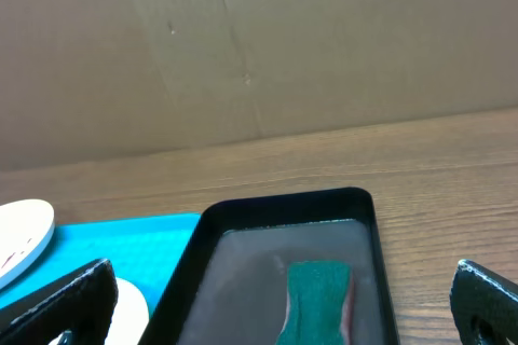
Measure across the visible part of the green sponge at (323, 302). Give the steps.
Physical size: about 4.9 cm
Edges: (287, 302), (351, 302)
Size in the image = 351 - 287 = 64 px
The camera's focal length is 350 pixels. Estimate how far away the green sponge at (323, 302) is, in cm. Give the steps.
Depth = focal length * physical size / size in the image = 350 * 4.9 / 64 = 26.8 cm
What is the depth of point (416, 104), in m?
0.584
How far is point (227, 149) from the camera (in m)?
0.647
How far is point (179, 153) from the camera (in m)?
0.672
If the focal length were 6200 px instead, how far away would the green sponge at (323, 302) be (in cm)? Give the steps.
Depth = focal length * physical size / size in the image = 6200 * 4.9 / 64 = 474.7 cm
